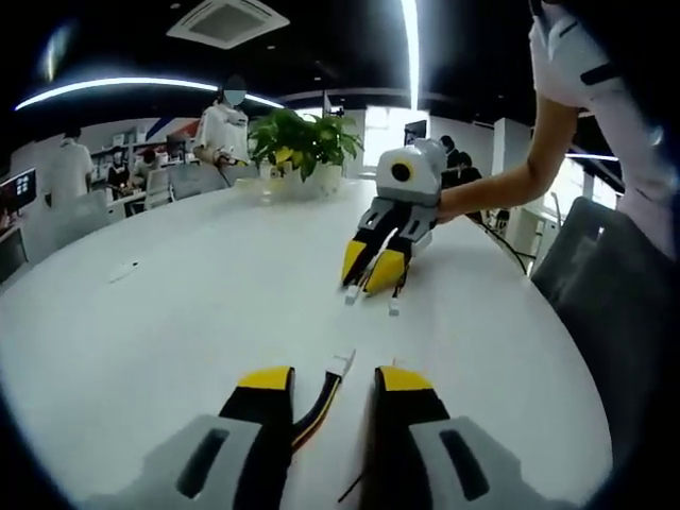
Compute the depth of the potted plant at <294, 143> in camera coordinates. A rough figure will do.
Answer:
0.58 m
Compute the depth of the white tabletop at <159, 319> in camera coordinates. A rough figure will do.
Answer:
0.15 m
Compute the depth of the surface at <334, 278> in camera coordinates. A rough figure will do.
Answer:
0.25 m
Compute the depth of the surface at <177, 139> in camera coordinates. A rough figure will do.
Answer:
2.93 m
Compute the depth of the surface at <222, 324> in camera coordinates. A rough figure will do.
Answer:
0.16 m
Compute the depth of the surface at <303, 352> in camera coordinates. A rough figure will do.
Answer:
0.15 m
